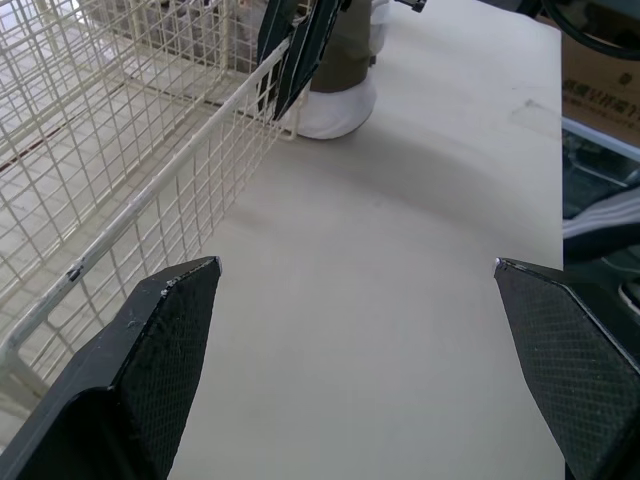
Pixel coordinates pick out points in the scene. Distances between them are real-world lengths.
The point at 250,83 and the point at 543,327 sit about 6.0 inches from each other.
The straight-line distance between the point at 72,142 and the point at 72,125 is 0.7 inches.
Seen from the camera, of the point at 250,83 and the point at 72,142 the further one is the point at 72,142.
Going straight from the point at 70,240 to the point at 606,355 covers 10.2 inches.
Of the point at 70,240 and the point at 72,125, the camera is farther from the point at 72,125.
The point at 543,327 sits 3.1 inches from the camera.
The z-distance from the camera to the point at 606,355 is 2.4 inches.
